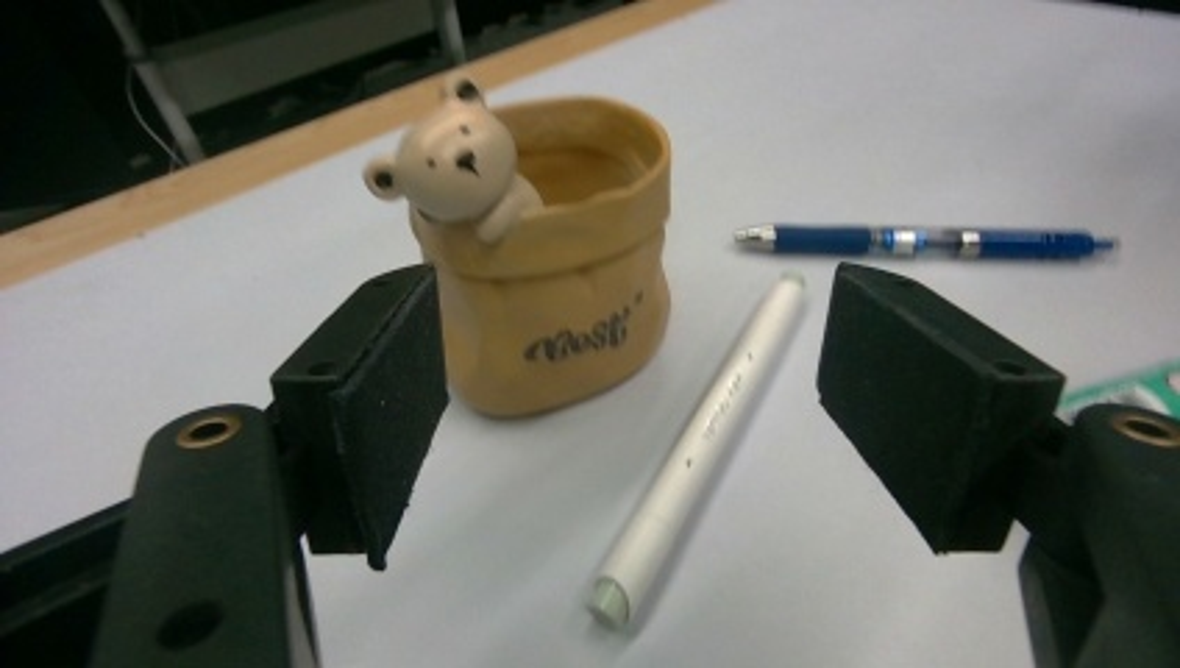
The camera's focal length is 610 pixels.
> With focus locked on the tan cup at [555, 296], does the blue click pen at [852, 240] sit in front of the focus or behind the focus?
Behind the focus
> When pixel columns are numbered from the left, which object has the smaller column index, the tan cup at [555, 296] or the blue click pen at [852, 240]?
The tan cup
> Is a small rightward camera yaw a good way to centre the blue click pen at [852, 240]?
Yes
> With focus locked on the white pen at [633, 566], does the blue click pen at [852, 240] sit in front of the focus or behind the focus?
Behind the focus
